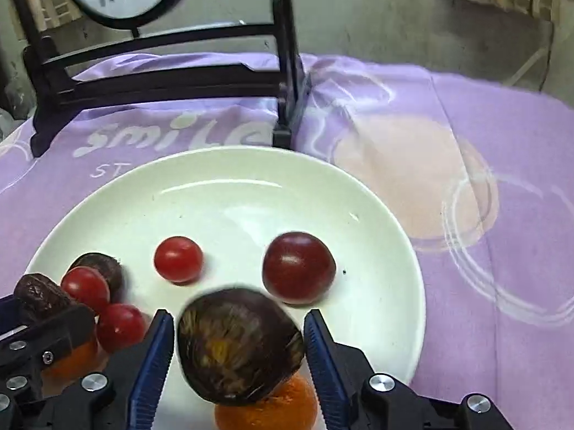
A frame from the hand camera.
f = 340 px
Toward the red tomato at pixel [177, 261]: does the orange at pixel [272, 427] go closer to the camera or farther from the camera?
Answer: Farther
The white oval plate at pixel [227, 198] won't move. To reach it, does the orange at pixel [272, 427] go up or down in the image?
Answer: Up
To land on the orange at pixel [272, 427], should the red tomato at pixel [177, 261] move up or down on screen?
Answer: Down
